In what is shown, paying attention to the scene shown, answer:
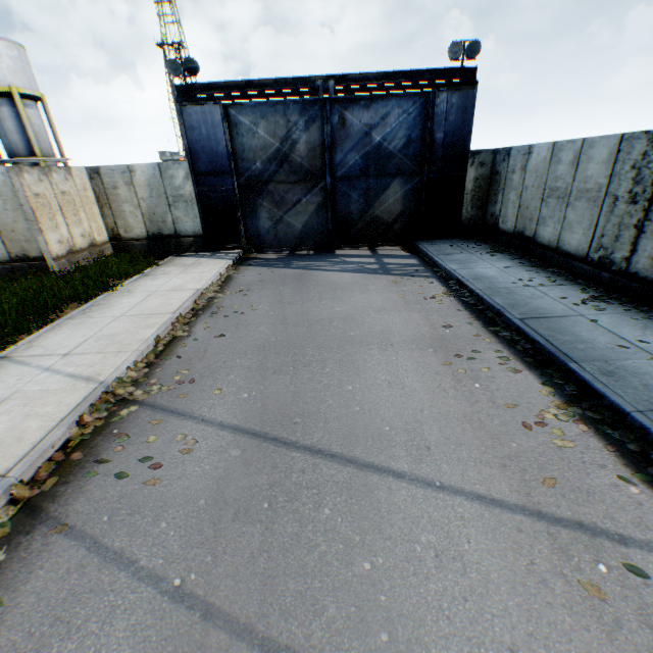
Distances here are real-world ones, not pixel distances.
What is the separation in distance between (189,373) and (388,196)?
11.2 metres

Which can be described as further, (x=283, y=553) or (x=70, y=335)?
(x=70, y=335)

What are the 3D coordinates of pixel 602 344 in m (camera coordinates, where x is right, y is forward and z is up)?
(4.89, 5.79, -0.32)

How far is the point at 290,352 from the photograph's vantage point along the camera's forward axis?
650 centimetres

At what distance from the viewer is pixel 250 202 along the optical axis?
13.8m

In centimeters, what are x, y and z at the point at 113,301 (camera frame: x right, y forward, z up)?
(-598, 918, 70)

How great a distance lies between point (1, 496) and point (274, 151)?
42.2ft

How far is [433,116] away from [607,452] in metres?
12.7

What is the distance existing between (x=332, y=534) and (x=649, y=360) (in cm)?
574

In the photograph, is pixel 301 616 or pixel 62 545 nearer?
pixel 301 616

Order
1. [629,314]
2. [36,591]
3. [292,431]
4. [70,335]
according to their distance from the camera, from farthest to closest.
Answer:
[70,335], [629,314], [292,431], [36,591]

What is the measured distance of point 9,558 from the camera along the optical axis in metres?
3.17

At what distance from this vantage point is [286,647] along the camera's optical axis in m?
2.47

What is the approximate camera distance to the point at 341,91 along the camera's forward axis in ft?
39.4

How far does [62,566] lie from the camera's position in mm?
3078

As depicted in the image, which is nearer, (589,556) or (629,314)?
(589,556)

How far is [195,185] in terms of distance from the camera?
1334 cm

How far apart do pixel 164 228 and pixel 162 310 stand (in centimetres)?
743

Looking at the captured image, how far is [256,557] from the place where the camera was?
3064 mm

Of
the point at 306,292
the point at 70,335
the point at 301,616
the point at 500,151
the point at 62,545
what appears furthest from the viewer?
the point at 500,151

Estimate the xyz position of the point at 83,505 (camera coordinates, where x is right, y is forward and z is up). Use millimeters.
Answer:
(-2721, 3650, -2002)

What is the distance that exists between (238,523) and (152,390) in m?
3.16

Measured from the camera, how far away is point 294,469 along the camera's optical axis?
394 centimetres
